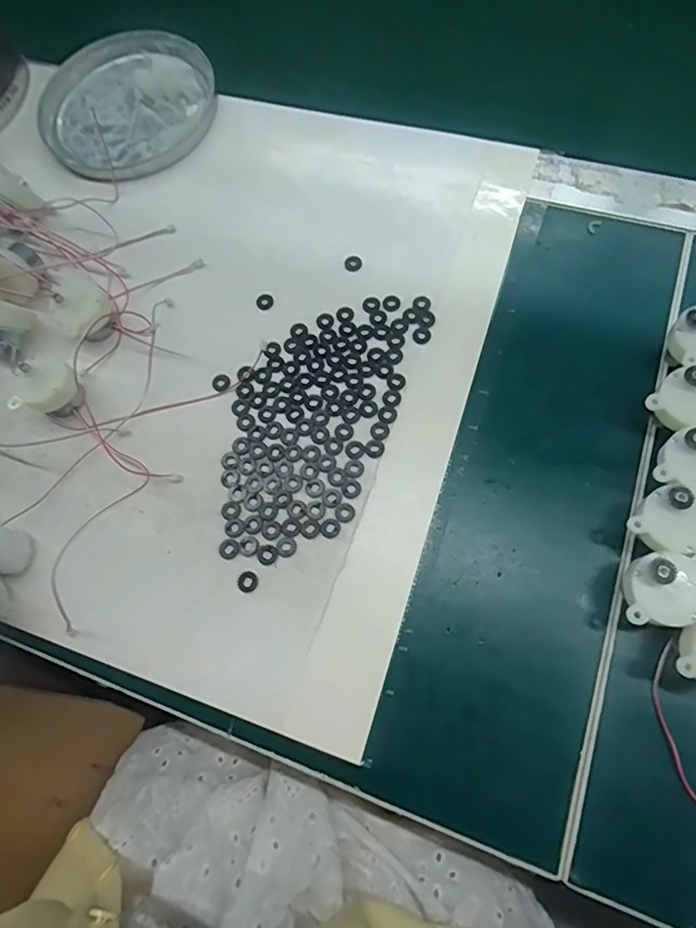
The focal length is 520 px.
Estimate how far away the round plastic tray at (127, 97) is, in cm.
38.5
